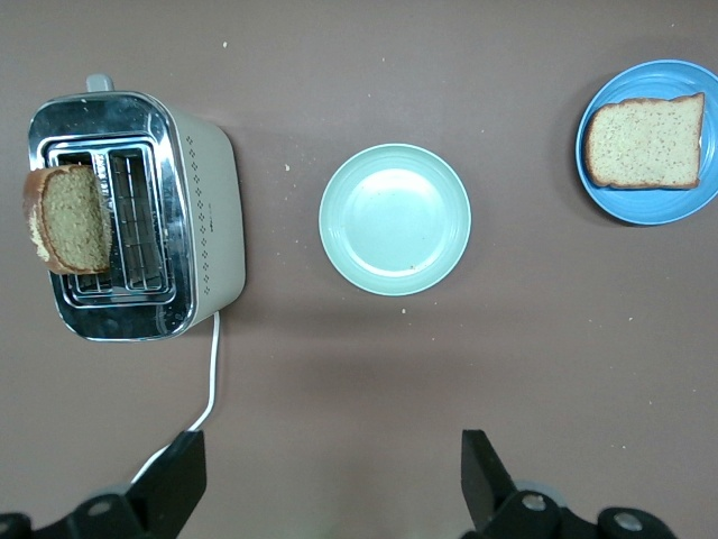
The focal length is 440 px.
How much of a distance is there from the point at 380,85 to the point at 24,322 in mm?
627

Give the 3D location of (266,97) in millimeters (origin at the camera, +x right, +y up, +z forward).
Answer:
(-129, 237, 579)

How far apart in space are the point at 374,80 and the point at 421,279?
0.885 feet

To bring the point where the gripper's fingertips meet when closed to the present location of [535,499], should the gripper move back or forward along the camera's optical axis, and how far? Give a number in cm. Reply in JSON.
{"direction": "back", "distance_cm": 6.0}

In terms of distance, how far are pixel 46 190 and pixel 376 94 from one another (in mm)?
389

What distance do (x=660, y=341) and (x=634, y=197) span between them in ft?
0.683

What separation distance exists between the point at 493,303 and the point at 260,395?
364 mm

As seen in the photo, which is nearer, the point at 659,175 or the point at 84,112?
the point at 84,112

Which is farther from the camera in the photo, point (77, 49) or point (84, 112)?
point (77, 49)

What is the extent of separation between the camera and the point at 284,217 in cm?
60.3

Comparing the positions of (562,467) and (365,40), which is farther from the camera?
(562,467)

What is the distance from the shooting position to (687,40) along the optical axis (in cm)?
54.2

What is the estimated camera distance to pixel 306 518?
675mm

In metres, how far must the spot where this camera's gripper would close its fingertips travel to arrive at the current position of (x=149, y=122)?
0.377

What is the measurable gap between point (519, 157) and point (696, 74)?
0.738 ft

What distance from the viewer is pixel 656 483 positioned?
635 millimetres

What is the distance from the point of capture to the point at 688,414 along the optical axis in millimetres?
616

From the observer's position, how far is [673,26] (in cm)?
54.0

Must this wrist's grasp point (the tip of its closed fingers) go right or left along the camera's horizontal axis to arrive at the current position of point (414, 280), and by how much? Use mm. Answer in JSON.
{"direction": "right", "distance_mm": 81}

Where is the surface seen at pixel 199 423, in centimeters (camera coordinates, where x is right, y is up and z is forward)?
(-24.7, -22.5, 65.3)

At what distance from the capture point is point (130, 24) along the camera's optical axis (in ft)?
1.883

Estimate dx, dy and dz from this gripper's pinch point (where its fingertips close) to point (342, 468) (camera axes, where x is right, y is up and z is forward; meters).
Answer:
(-0.020, -0.233, 0.494)

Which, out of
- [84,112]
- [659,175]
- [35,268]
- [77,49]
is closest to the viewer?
[84,112]

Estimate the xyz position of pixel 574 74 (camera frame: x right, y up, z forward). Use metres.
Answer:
(0.273, 0.257, 0.555)

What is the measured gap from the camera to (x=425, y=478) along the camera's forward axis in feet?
2.143

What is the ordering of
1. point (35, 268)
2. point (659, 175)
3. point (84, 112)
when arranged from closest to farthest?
point (84, 112) → point (659, 175) → point (35, 268)

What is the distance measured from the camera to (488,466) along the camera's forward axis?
0.122 m
